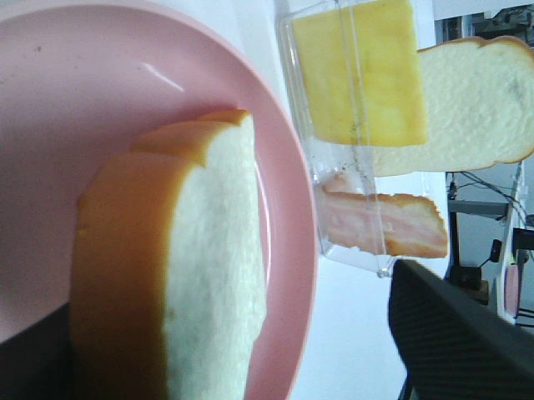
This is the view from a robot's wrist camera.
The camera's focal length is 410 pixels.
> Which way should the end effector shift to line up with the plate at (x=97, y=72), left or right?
left
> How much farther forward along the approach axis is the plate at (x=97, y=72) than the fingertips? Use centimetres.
5
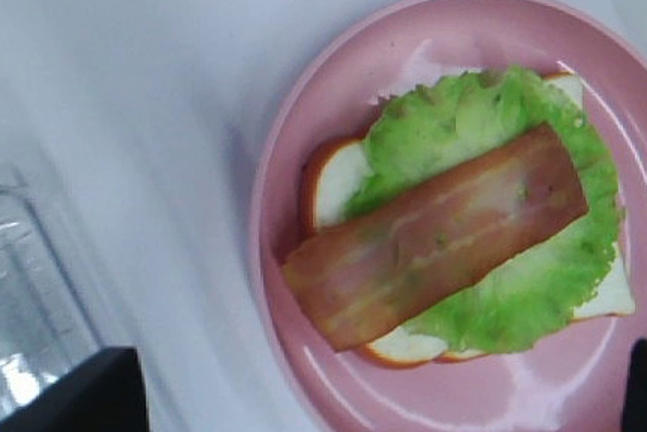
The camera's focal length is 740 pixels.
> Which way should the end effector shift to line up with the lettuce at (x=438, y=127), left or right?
right
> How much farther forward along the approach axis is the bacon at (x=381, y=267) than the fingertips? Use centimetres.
15
